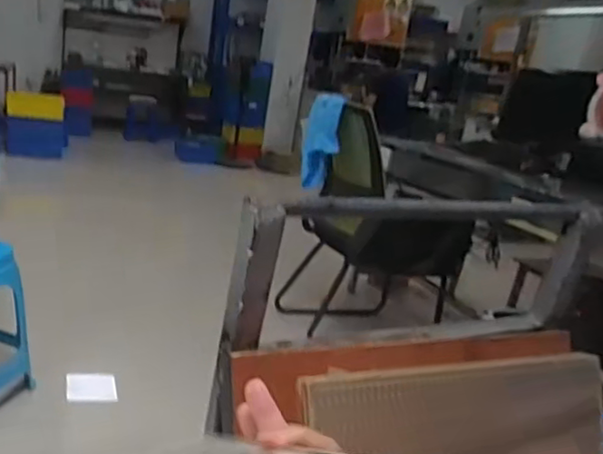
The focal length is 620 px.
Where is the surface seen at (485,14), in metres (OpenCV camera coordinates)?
(0.648, -0.757, 2.571)

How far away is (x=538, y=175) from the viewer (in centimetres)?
231.6

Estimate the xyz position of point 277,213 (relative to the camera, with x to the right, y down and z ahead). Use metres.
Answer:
(-0.031, -0.013, 0.745)

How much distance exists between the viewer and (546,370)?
1.10 m

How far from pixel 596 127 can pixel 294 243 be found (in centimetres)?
109.6

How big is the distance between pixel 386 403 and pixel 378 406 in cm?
2.2

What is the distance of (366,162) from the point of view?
2.16 m

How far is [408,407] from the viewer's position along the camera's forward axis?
122.2 centimetres

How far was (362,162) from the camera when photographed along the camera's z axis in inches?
85.70

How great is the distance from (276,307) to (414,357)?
72.60 inches

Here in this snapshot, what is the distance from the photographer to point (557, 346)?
3.537ft

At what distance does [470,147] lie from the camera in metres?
2.87

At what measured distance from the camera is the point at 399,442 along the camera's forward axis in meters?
1.25

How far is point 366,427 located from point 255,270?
658 mm

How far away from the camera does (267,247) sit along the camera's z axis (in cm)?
74.9

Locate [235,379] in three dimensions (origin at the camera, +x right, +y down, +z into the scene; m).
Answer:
(-0.085, 0.194, 0.773)
